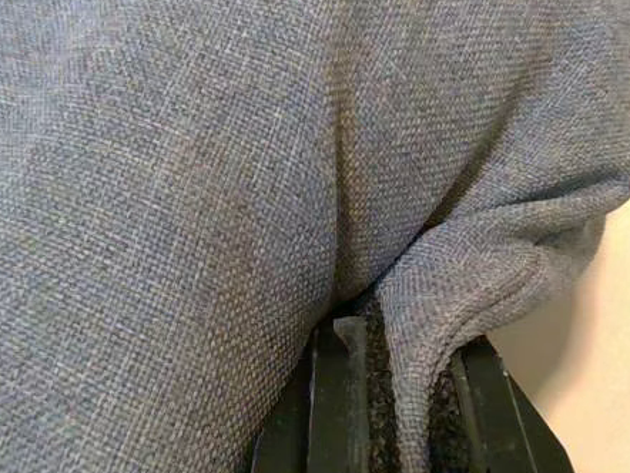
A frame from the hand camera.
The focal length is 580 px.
**Depth estimate for the surface at column 536, row 37, please.**
It's 4 inches away.

**What's the range from the camera to the surface at column 411, row 295?**
I'd estimate 3 inches.

**Compute the depth difference, the surface at column 475, row 198 minus the surface at column 126, row 322.**
That's about 1 inch.

**Would you say the surface at column 262, row 228 sits under 4 inches away from the camera?**
yes

**Is the camera more than 7 inches away from the surface at column 237, row 302?**
no

**What's the length of the vector from the surface at column 262, row 228 to the surface at column 372, row 406?**
1 inch or so.

**i need the depth for the surface at column 372, row 406**
It's 3 inches away.

